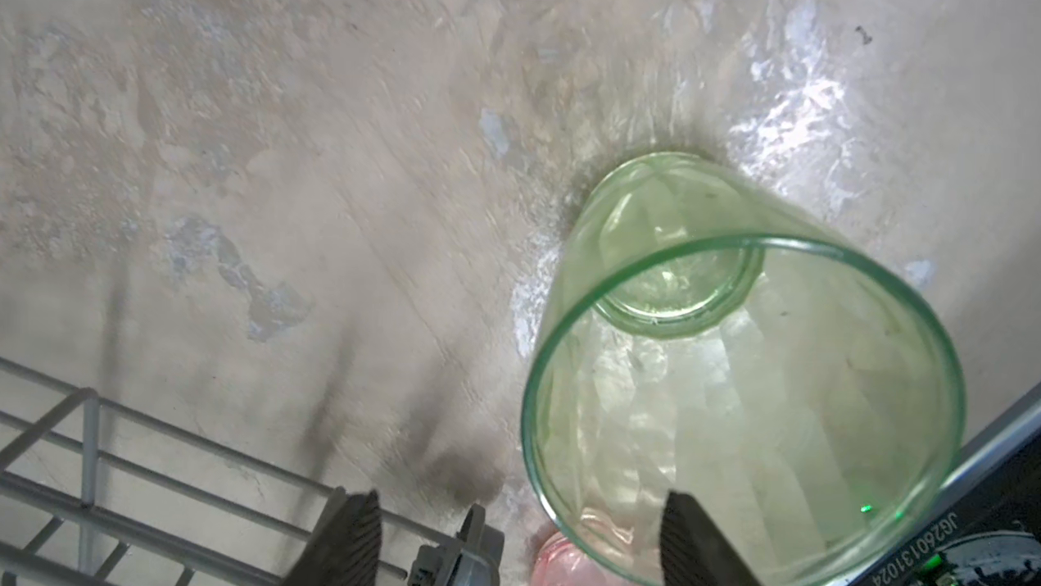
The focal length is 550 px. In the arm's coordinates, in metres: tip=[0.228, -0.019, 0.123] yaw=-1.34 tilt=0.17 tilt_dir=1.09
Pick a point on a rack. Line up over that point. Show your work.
Rack: at (2, 558)
Where the gripper would land: (555, 255)
Offset right in the picture ≈ -0.125 m
Offset up in the picture ≈ -0.037 m
Picture right, in the arm's axes = (cos(yaw), sin(yaw)) = (cos(-1.34), sin(-1.34)) = (0.229, -0.973)
Picture up, in the arm's axes = (-sin(yaw), cos(yaw)) = (0.973, 0.229)
Move = offset right × picture right + offset up × picture up = -0.125 × (0.229, -0.973) + (-0.037) × (0.973, 0.229) = (-0.065, 0.113) m
New position = tip + move = (0.228, -0.019) + (-0.065, 0.113) = (0.163, 0.094) m
Distance to move = √((-0.065)² + 0.113²) = 0.130 m
Lined up before moving (within 0.02 m)? 0.130 ≥ 0.02, so no
